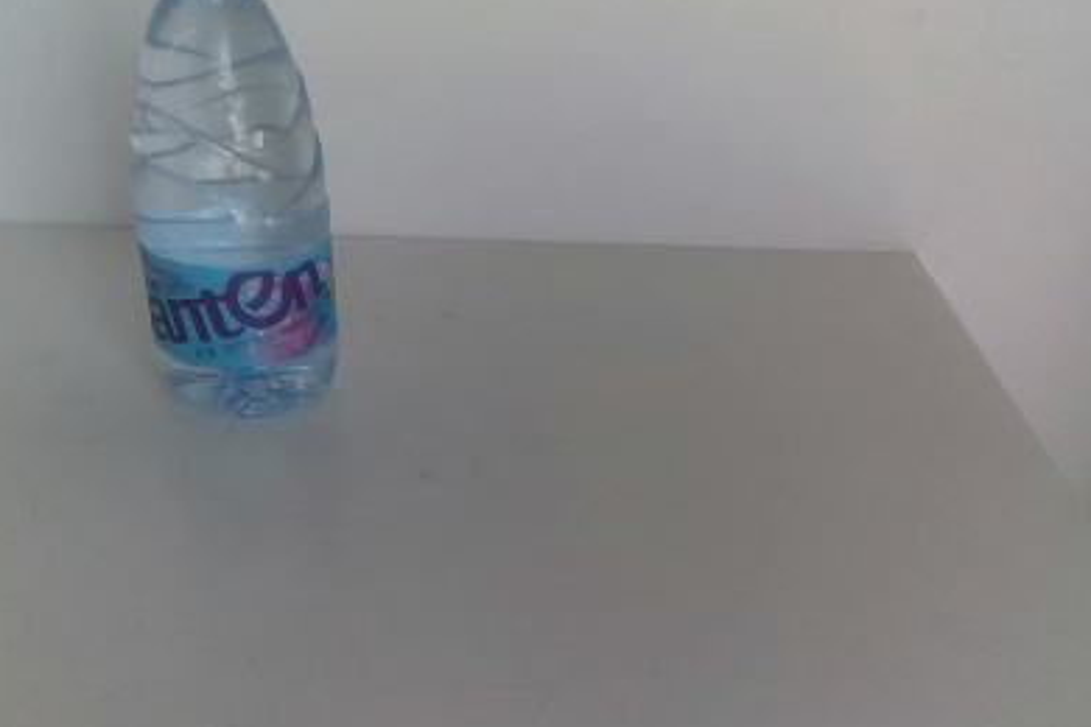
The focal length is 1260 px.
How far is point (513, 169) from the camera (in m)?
0.621
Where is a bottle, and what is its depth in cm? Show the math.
Position in the image: (227, 157)
Edge pixels: (134, 213), (323, 186)
Apparent size = sqrt((323 - 134)^2 + (213 - 186)^2) = 191 px
Real size: about 6.5 cm
Depth = focal length * real size / apparent size = 1260 * 6.5 / 191 = 42.9 cm
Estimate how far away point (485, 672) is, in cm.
35.7
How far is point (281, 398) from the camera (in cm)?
47.6
